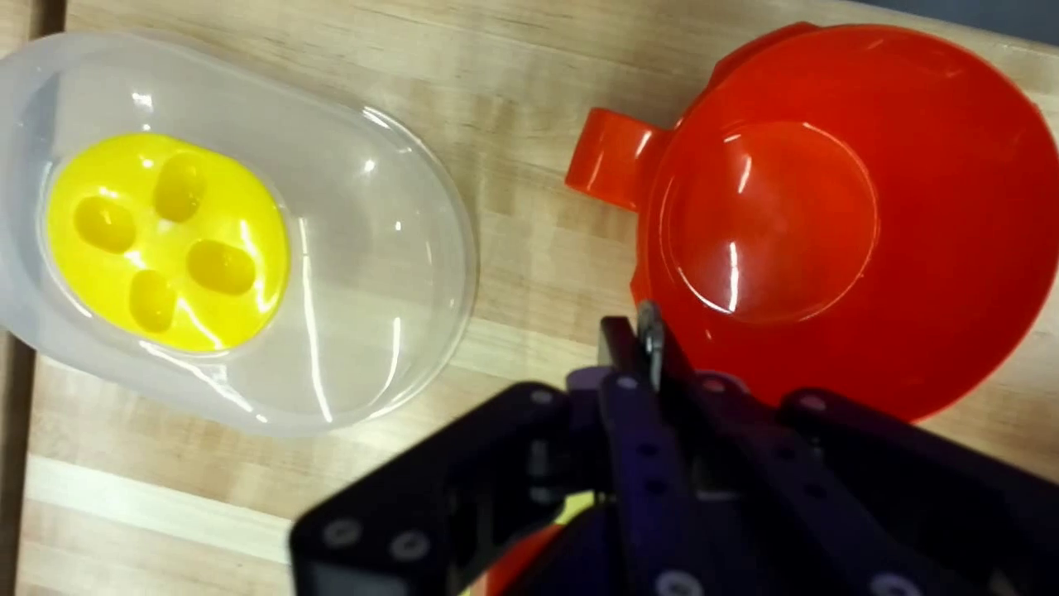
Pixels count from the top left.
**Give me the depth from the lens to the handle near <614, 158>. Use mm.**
209 mm.

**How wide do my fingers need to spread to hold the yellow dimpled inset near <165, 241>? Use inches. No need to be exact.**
4 in.

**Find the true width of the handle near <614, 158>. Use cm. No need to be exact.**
3 cm.

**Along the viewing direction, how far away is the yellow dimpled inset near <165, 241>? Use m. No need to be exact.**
0.25 m.

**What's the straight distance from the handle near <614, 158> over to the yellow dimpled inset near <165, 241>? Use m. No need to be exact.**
0.18 m.

